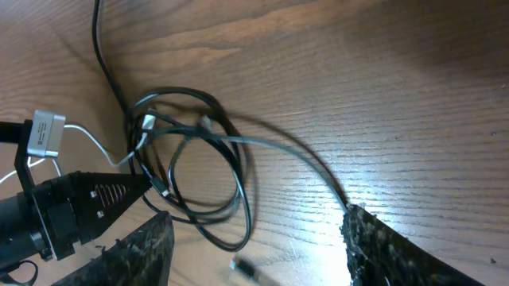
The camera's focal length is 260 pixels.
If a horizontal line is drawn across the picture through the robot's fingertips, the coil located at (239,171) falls above it.
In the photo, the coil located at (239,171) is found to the left of the gripper.
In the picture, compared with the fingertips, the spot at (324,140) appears higher.
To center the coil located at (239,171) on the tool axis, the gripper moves 1.2 cm to the left and 5.3 cm down.
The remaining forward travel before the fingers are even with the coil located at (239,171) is 13.3 cm.
